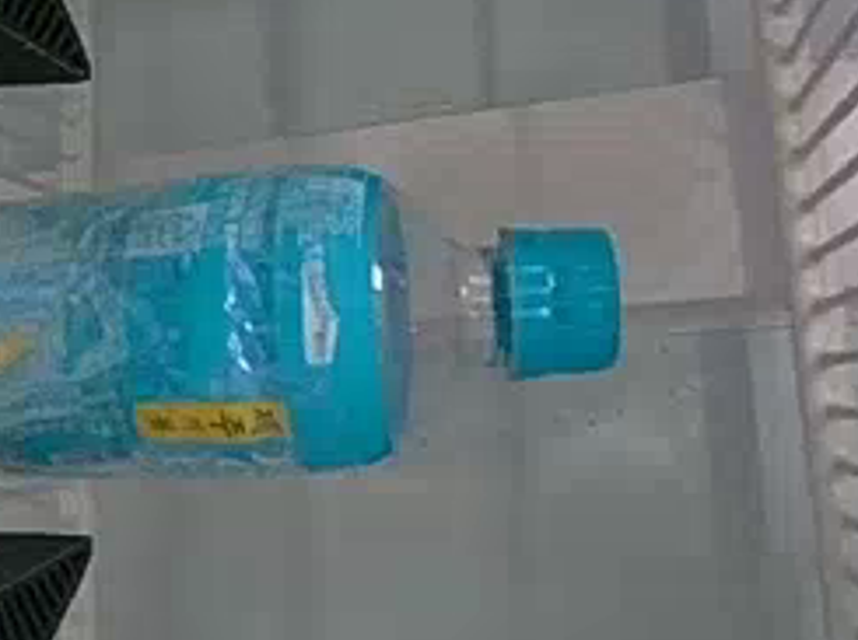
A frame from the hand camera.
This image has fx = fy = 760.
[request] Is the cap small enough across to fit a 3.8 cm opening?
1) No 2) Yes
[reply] 2
